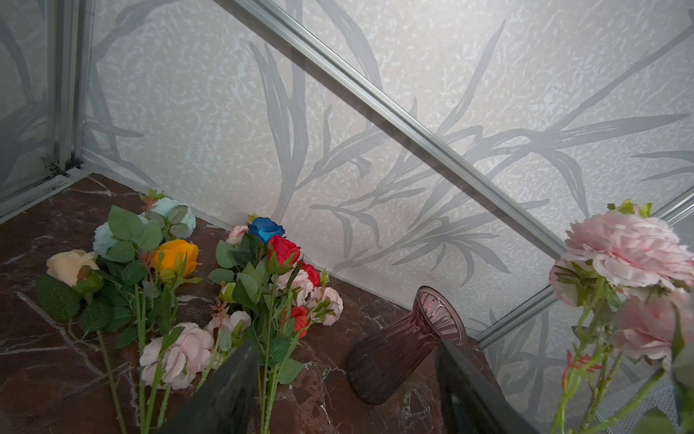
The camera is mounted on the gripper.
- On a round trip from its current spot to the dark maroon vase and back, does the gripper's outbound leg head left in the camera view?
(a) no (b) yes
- (a)
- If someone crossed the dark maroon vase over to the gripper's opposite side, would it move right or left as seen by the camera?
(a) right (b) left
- (b)
